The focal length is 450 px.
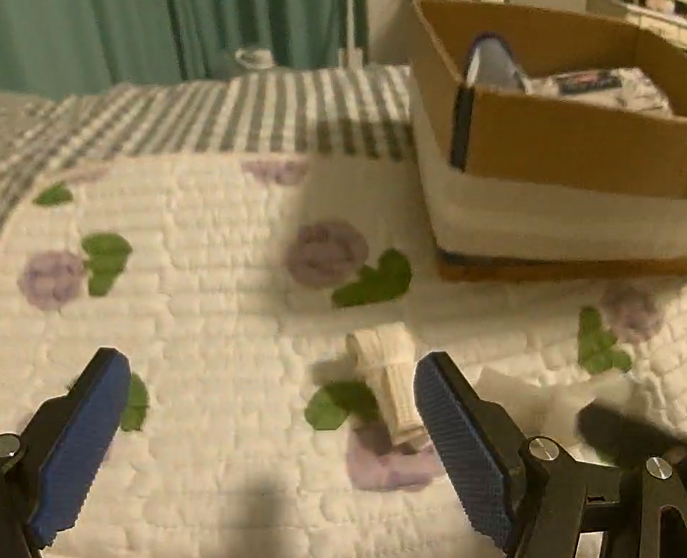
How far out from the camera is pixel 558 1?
1420mm

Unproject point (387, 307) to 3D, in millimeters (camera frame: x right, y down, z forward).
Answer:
(24, 15, 236)

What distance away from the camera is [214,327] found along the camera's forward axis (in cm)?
21.6

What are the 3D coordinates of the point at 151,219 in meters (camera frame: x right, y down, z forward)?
(-0.116, -0.035, 0.251)

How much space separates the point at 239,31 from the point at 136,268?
2000 millimetres

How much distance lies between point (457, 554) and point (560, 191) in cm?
16.1

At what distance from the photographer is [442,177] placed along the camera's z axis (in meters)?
0.209

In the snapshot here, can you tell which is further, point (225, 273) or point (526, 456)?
point (225, 273)

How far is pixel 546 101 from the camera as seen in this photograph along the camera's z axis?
0.528 feet

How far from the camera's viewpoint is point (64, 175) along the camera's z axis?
10.42 inches

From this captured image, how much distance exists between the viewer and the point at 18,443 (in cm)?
6.3

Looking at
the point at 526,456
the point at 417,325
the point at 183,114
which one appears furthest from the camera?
the point at 183,114

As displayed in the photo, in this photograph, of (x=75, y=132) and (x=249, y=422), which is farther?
(x=75, y=132)

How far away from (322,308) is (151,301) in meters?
0.090

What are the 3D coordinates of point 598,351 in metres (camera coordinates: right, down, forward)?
(0.143, 0.042, 0.218)

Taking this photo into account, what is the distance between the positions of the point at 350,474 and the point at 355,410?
3.1 centimetres

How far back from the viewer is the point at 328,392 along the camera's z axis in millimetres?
197

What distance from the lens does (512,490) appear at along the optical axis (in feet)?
0.230

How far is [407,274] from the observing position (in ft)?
0.819

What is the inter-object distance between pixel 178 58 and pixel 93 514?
2.128m

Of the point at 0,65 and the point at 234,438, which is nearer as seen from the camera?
the point at 234,438

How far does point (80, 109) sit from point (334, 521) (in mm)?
465

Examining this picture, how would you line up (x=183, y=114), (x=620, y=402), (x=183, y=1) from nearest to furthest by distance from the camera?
(x=620, y=402)
(x=183, y=114)
(x=183, y=1)
